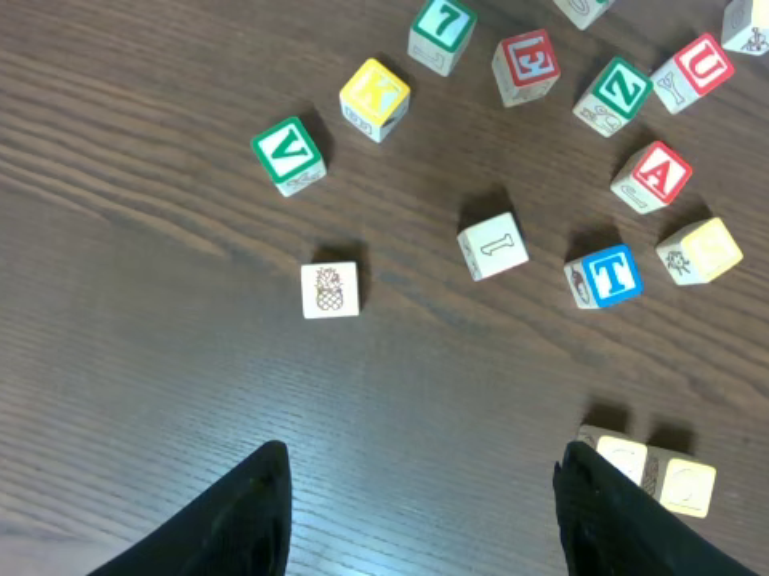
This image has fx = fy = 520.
Q1. With the gripper opened to 2 inches, will the yellow-topped cube at pixel <375, 93> fit between the fingers? Return a boolean.
A1. True

Q2. Tell me the distance from the viewpoint to the yellow-topped cube at pixel <375, 93>. [inches] Number only.
A2. 11.7

